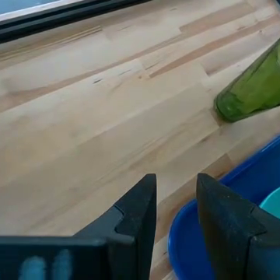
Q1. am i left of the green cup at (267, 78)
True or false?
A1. True

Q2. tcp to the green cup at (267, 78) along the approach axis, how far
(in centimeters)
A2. 26.4 cm

